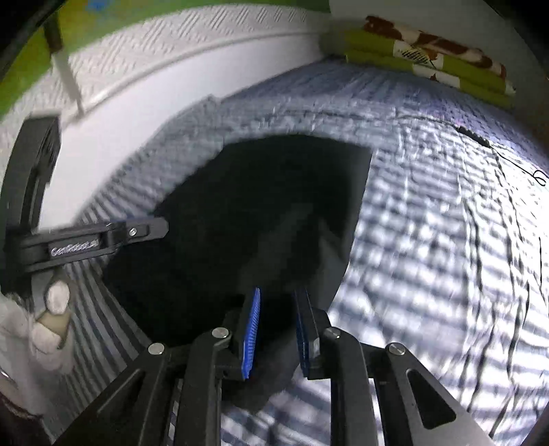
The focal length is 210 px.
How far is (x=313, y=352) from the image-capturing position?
2.85 inches

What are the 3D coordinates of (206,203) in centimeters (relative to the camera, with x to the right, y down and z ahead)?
(-7.7, -3.9, 22.5)

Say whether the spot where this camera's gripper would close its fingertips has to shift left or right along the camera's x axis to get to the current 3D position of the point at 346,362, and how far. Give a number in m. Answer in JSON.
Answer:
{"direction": "right", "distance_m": 0.022}

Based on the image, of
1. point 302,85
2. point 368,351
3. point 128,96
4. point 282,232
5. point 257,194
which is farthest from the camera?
point 302,85

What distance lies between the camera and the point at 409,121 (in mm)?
277

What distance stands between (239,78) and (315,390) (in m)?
0.871

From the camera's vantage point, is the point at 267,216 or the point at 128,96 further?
the point at 128,96

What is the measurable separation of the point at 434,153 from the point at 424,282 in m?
0.202

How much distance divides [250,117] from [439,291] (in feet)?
1.363

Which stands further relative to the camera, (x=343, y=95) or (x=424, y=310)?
(x=343, y=95)

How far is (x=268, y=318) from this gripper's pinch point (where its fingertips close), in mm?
20

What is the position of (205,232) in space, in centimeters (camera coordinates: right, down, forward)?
(-6.8, -0.6, 19.9)

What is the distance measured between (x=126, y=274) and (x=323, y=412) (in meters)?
0.229

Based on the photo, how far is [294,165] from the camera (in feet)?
0.751

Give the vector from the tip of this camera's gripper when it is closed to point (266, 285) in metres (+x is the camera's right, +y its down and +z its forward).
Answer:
(-0.008, -0.002, 0.023)

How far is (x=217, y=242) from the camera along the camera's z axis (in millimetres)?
188

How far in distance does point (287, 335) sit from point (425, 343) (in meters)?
0.099

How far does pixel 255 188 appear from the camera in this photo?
22.1 centimetres

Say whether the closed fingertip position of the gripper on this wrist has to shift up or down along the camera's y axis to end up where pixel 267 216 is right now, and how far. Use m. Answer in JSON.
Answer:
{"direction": "up", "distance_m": 0.056}

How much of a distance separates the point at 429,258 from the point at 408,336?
67 millimetres

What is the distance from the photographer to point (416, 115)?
288mm

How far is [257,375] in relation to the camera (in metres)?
0.116

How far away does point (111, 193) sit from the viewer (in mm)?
345

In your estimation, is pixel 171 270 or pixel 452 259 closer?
pixel 452 259

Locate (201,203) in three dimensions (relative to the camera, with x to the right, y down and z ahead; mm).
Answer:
(-83, -39, 227)

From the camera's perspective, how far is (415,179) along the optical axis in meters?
0.193

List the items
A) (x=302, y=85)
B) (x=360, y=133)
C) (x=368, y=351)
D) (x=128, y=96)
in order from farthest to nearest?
(x=302, y=85)
(x=128, y=96)
(x=360, y=133)
(x=368, y=351)
